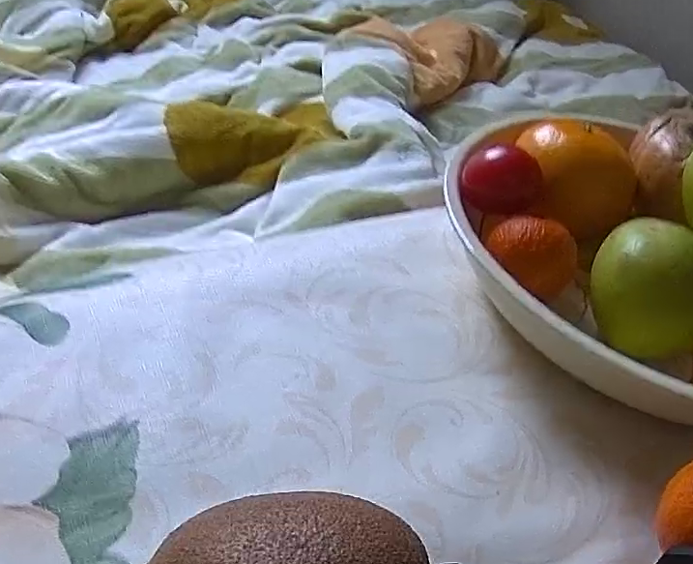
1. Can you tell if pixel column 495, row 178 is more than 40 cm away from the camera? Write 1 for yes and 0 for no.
0
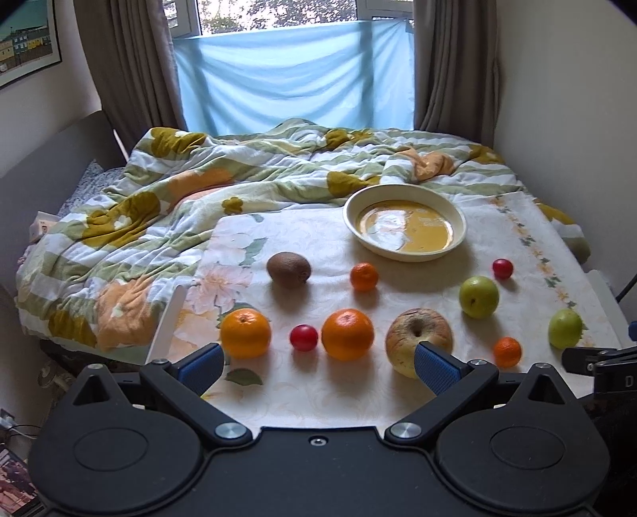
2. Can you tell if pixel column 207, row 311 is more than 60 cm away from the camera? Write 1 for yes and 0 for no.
0
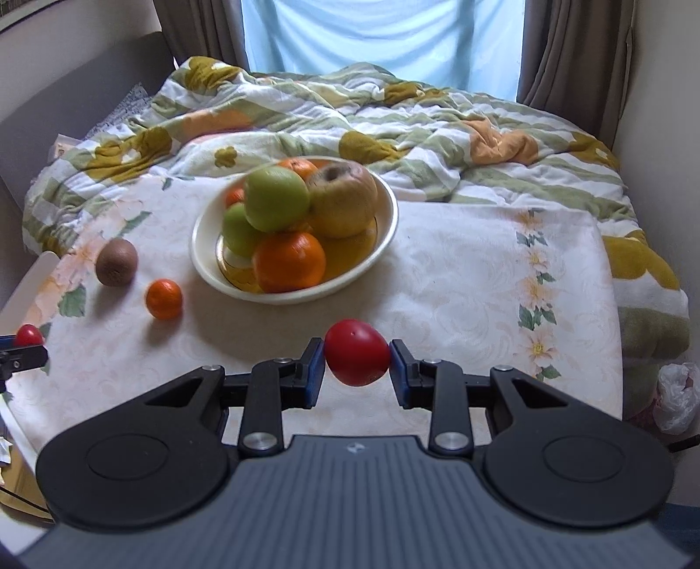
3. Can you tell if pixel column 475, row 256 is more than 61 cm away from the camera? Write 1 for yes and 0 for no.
0
